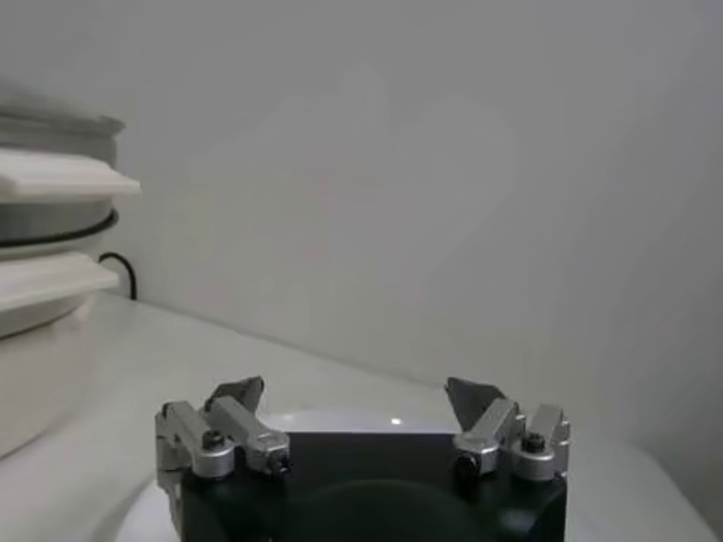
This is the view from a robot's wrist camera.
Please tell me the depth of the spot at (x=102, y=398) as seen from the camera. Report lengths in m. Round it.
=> Approximately 0.38 m
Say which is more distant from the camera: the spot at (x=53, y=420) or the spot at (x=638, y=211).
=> The spot at (x=638, y=211)
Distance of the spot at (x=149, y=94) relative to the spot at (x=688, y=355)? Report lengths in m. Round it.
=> Approximately 0.64 m
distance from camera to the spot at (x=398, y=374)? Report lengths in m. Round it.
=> Approximately 0.54 m
